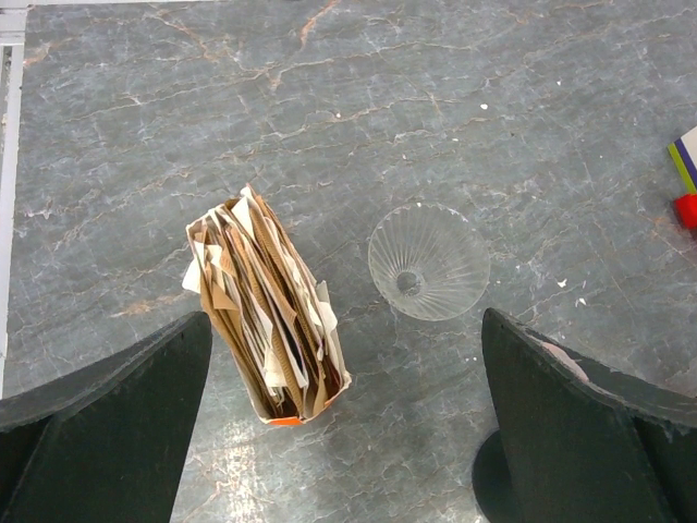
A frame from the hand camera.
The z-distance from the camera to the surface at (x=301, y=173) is 458 mm.
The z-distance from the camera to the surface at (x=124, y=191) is 435 mm.
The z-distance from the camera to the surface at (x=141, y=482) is 100 mm.
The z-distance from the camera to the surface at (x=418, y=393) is 410 mm.
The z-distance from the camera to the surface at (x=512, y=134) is 497 mm.
